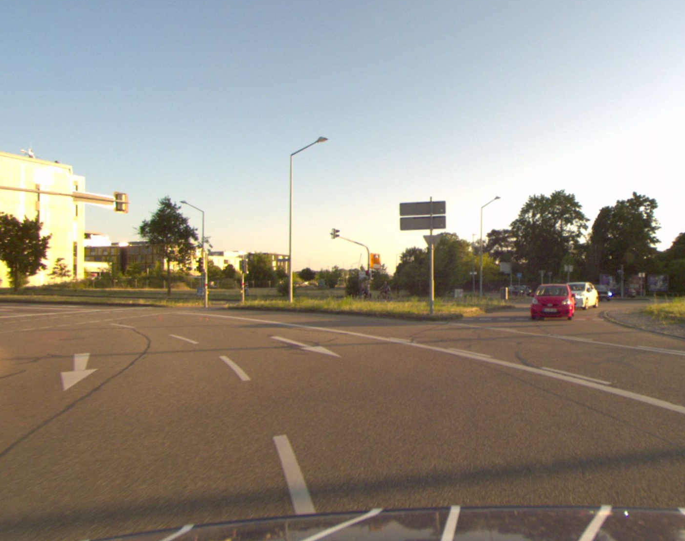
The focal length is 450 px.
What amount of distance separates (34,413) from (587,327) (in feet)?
44.3

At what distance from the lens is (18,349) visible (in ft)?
48.3

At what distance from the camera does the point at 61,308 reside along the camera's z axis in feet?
109

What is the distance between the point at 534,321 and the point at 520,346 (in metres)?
6.85

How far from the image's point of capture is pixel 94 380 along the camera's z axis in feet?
30.7

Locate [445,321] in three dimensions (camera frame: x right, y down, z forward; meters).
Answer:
(4.35, 2.04, 17.66)

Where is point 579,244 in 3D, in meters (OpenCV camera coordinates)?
(40.47, -4.69, 68.76)

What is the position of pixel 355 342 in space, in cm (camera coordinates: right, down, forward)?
(52, 202, 1275)

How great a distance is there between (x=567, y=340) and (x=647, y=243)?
6299 centimetres

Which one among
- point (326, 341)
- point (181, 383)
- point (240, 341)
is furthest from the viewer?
point (240, 341)

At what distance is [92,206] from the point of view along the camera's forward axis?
77.8 feet

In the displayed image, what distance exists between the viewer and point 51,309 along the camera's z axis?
33113mm

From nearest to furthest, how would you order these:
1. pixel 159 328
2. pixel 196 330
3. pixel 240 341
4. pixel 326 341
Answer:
pixel 326 341 → pixel 240 341 → pixel 196 330 → pixel 159 328

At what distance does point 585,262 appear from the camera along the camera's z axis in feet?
220

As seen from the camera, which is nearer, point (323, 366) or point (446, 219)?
point (323, 366)

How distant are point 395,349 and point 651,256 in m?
67.0

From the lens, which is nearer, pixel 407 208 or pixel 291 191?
pixel 407 208

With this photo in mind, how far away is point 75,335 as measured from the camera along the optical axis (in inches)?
706

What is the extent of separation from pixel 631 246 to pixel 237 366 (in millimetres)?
63052

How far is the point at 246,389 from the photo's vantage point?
7.69 meters

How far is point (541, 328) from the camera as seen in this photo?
13.7m

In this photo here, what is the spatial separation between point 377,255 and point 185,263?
26258 mm

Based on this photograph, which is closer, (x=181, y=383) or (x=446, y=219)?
(x=181, y=383)
